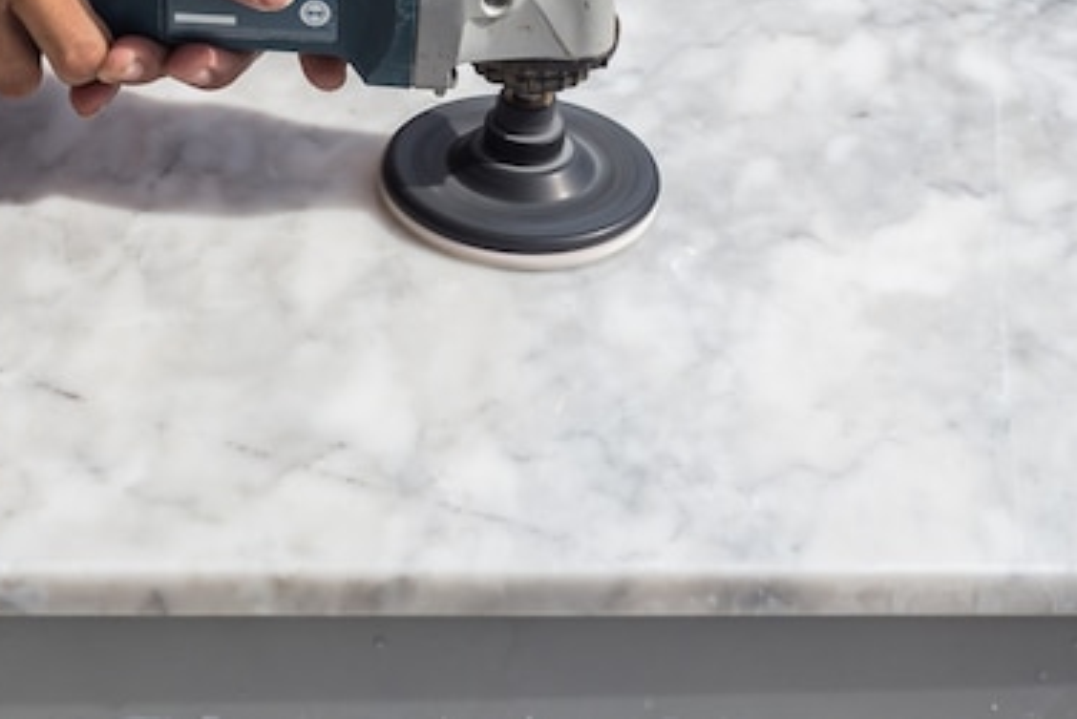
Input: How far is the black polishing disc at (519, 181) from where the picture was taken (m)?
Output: Roughly 1.188 meters.
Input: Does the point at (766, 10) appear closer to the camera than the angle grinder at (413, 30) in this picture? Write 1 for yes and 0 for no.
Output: 0
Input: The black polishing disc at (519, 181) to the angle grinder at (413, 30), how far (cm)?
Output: Roughly 9.1 centimeters in a straight line.
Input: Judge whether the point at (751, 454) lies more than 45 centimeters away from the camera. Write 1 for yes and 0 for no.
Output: 1
